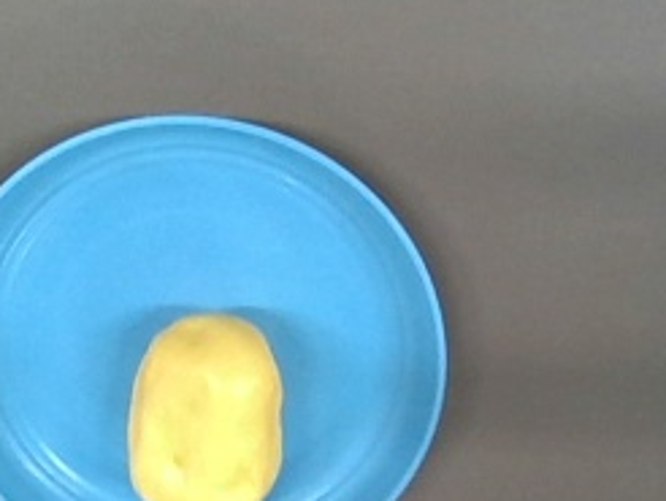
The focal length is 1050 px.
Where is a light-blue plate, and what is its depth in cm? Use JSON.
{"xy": [147, 223], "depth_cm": 40.2}
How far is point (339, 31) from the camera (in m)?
0.379
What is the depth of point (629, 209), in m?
0.406
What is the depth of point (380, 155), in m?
0.397
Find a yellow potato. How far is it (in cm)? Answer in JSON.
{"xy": [207, 391], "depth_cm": 38.7}
